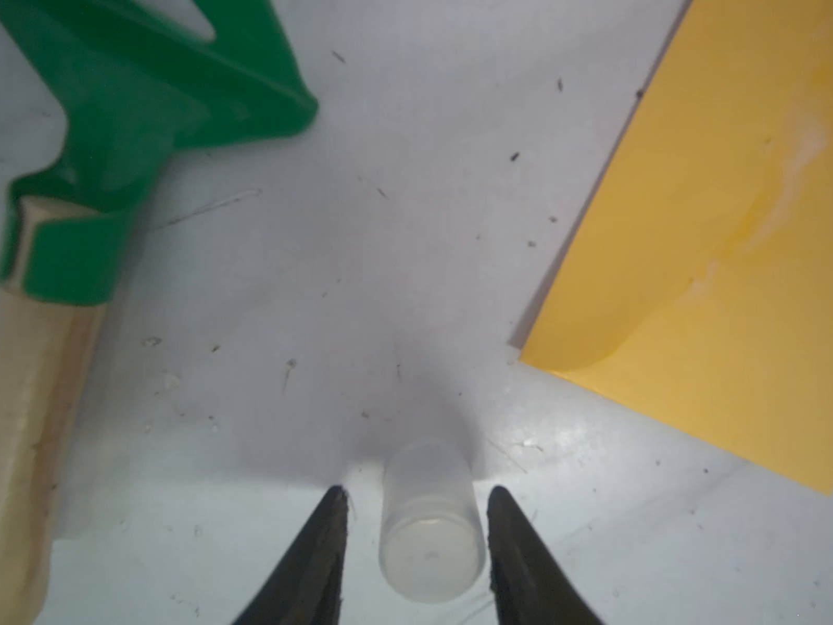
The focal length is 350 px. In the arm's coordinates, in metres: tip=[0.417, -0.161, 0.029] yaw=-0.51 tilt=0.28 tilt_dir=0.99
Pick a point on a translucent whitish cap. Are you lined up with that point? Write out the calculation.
Translucent whitish cap: at (430, 532)
Where the gripper would land: (421, 505)
Offset right in the image ≈ 0.002 m
Offset up in the image ≈ 0.005 m (as if seen from straight overhead; perspective puts the point's pixel below the landing spot)
Image right, in the arm's axes = (cos(yaw), sin(yaw)) = (cos(-0.51), sin(-0.51)) = (0.873, -0.488)
Image up, in the arm's axes = (-sin(yaw), cos(yaw)) = (0.488, 0.873)
Move = offset right × image right + offset up × image up = 0.002 × (0.873, -0.488) + 0.005 × (0.488, 0.873) = (0.004, 0.003) m
Target = tip + move = (0.417, -0.161) + (0.004, 0.003) = (0.421, -0.158) m
Distance to move = √(0.004² + 0.003²) = 0.005 m
Lined up (within 0.02 m)? 0.005 < 0.02, so yes
